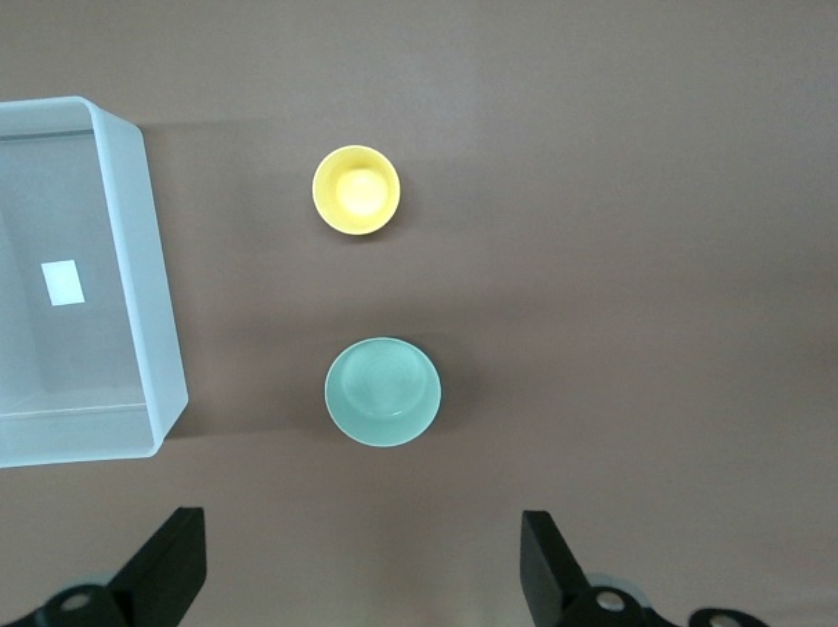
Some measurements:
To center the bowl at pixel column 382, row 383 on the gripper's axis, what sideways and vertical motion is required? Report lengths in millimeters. left by 10mm, then down by 49mm
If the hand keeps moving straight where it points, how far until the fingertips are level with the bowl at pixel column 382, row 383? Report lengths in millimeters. 428mm
